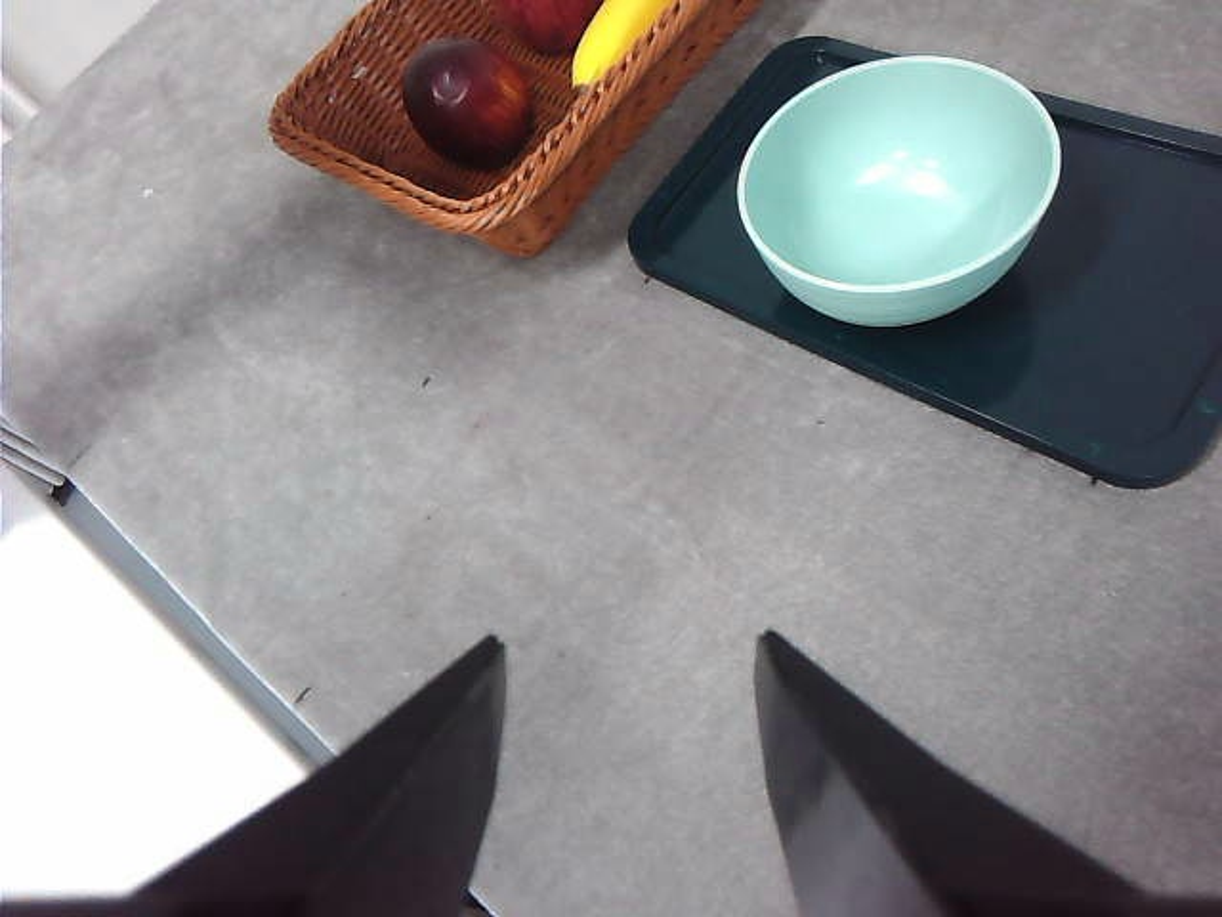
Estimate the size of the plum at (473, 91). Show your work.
True span ~ 5.9 cm
Edge pixels: (435, 151), (498, 53)
Apparent span = sqrt((498 - 435)**2 + (151 - 53)**2) = 117 px
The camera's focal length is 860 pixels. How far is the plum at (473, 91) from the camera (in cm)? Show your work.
Depth = focal length * true span / apparent span = 860 * 5.9 / 117 = 43.4 cm
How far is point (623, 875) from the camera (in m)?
0.303
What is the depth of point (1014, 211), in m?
0.345
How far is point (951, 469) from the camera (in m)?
0.337
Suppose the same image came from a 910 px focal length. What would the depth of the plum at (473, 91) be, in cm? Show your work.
Depth = focal length * true span / apparent span = 910 * 5.9 / 117 = 45.9 cm
